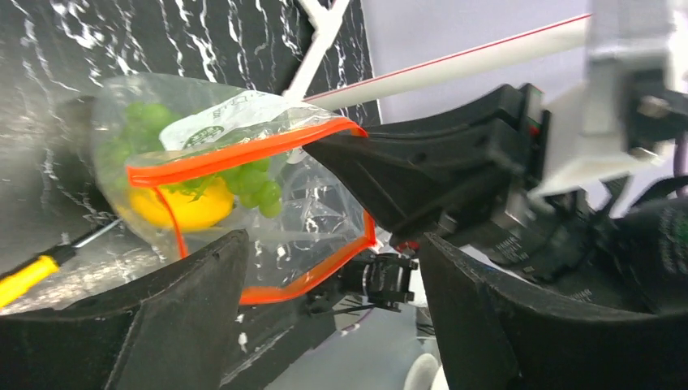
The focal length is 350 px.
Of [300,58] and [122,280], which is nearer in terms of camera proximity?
[122,280]

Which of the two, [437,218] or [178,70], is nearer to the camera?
[437,218]

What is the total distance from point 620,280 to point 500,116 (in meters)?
0.101

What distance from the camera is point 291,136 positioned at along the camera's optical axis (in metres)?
0.180

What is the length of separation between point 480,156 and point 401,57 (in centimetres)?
66.9

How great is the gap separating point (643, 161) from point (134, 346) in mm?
163

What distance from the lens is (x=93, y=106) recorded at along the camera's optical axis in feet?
1.115

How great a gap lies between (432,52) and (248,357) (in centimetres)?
64.4

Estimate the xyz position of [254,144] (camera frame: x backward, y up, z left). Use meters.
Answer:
(-0.178, 0.028, 0.042)

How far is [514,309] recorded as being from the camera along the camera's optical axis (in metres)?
0.072

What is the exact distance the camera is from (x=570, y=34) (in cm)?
29.1

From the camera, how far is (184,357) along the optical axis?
9.0cm

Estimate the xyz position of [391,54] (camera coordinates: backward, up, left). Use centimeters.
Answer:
(-76.4, 31.3, -11.8)

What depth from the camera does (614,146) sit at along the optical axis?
123 mm

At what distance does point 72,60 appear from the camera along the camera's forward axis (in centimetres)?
32.8

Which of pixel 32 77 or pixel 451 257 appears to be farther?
pixel 32 77

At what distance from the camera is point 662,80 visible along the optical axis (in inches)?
4.12

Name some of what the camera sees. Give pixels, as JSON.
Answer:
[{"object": "yellow lemon-like fruit", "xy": [182, 207]}, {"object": "clear zip-top bag", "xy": [307, 220]}]
